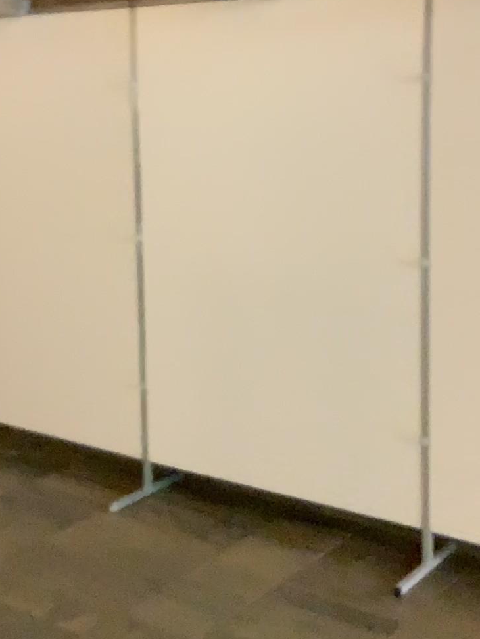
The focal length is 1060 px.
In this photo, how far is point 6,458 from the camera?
4.68 meters

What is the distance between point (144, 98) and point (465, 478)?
181 cm

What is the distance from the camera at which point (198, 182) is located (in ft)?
12.8

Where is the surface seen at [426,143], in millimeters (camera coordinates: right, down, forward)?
(595, -561, 3350)

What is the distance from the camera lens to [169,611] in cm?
338

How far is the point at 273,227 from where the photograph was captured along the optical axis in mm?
3757

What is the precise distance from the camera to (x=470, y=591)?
138 inches

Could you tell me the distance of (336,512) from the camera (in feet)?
12.9

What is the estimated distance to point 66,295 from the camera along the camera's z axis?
175 inches

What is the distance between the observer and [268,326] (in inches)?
152

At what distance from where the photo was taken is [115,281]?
4.26 meters

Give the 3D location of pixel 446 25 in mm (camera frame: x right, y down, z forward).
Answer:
(645, -919, 3245)

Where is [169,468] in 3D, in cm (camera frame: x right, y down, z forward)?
(-28, 59, 432)
